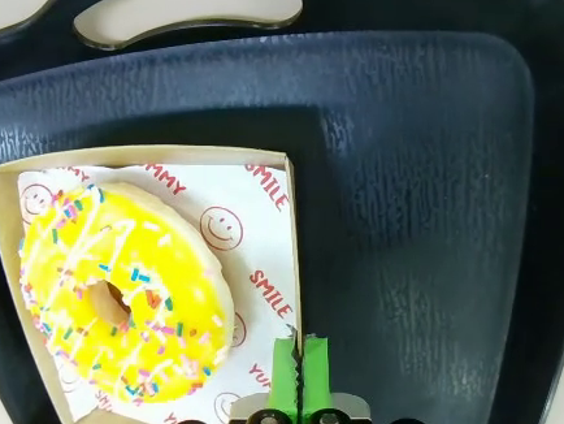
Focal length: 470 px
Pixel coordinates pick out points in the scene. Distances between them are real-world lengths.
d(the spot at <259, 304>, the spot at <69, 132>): 10.8 centimeters
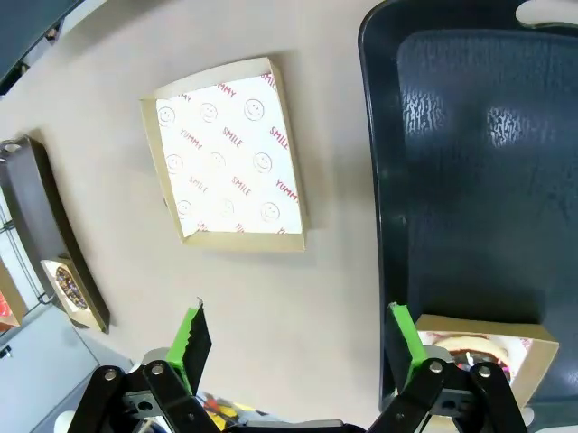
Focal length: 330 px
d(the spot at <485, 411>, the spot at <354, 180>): 19.0 centimeters
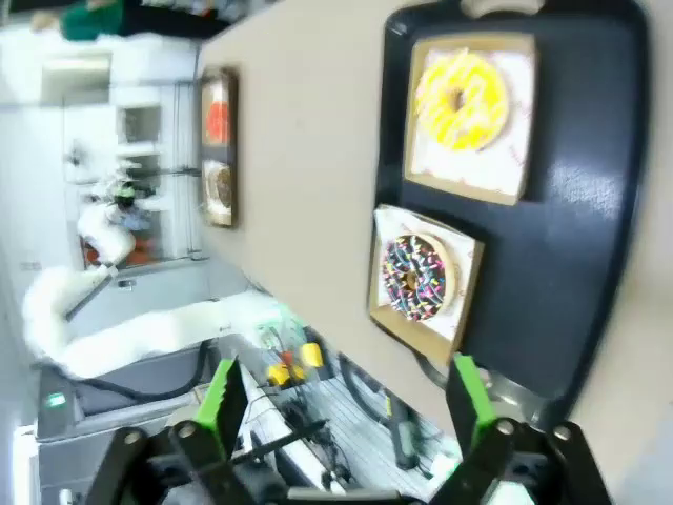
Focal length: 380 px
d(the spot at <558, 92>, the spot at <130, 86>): 434.8 centimeters
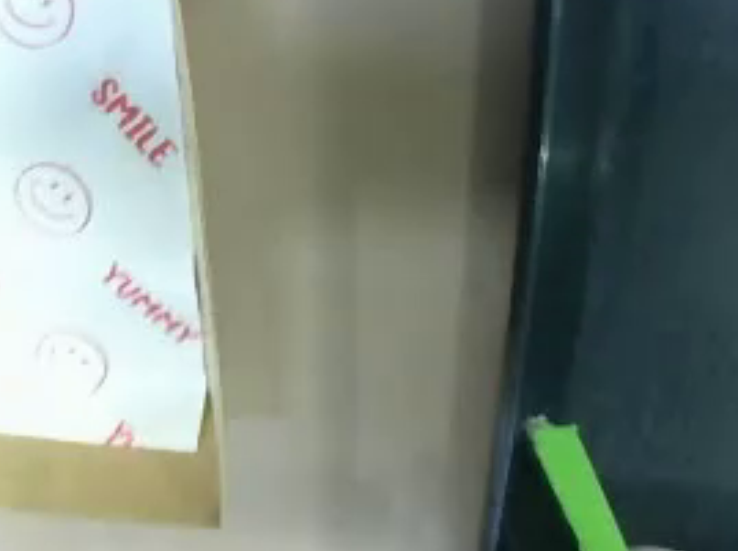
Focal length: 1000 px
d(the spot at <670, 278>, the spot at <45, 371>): 14.1 centimeters
